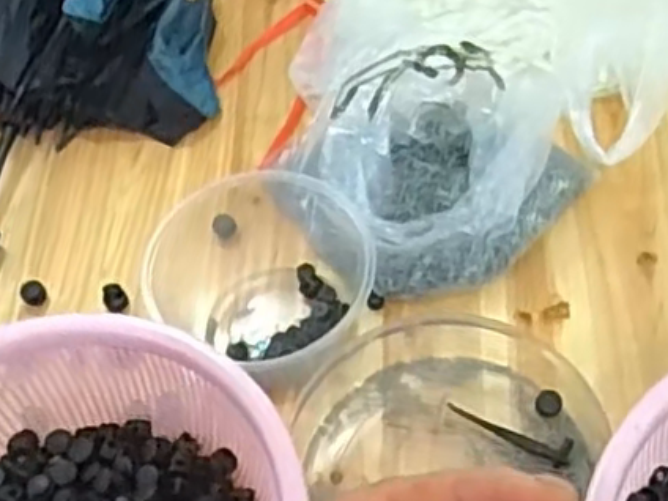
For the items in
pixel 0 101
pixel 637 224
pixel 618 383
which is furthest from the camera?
pixel 0 101

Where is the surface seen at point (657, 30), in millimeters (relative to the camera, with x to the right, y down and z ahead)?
(248, -169, 732)

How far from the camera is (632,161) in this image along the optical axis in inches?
29.28

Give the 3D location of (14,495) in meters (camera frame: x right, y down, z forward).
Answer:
(-0.197, 0.152, 0.618)

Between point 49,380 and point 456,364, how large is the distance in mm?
284

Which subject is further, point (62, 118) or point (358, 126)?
point (62, 118)

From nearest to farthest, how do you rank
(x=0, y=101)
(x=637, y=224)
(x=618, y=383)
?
(x=618, y=383), (x=637, y=224), (x=0, y=101)

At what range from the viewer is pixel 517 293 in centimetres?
69.3

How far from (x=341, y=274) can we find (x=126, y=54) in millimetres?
283

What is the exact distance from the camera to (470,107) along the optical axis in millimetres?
728

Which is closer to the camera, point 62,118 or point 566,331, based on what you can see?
point 566,331

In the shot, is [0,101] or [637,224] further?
[0,101]

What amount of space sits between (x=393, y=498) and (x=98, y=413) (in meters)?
0.470

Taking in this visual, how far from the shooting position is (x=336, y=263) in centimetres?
70.2

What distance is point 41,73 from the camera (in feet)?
2.623

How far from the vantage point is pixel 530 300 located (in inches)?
27.13

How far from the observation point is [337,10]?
833 millimetres

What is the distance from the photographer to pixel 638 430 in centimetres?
51.6

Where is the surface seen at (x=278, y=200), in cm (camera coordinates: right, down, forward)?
(-4.3, -3.8, 75.9)

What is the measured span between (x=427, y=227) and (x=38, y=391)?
292 millimetres

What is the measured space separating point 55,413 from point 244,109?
29.4cm

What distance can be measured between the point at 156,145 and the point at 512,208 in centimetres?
30.6

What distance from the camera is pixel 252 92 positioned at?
0.828m
